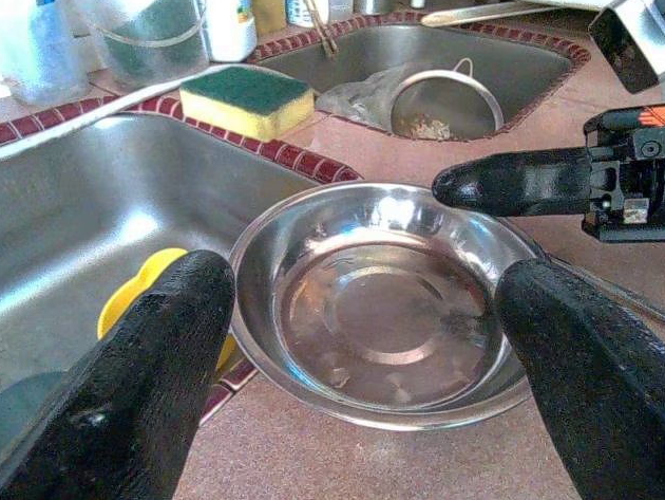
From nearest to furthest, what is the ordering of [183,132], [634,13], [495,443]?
[495,443]
[634,13]
[183,132]

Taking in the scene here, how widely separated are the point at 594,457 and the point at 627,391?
14 mm

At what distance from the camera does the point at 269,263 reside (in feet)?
0.690

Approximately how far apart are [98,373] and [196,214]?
394mm

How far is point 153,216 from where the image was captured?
45.0cm

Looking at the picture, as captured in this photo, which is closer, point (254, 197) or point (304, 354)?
point (304, 354)

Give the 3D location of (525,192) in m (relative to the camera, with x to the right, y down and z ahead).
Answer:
(0.090, -0.027, 0.197)

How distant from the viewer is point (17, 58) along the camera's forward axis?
0.358 meters

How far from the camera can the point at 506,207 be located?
0.204 meters

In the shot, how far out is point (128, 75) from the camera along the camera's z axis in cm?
39.4

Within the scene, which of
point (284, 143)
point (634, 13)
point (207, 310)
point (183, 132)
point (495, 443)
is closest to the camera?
point (207, 310)

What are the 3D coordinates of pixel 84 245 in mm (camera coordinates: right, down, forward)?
(-248, -4, 427)

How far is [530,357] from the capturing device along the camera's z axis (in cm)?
8.7

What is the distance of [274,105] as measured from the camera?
1.114ft

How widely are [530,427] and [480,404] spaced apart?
0.160 feet

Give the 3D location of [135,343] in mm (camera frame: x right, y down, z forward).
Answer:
(-31, 15, 67)

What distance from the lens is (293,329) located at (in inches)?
7.80

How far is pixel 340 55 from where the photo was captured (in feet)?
2.098

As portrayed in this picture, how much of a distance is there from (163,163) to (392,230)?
0.910 ft

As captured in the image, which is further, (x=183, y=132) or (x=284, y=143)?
(x=183, y=132)

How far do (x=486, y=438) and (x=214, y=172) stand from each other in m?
0.314

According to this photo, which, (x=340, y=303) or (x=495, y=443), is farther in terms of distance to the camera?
(x=340, y=303)

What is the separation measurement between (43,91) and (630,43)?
43.8 centimetres
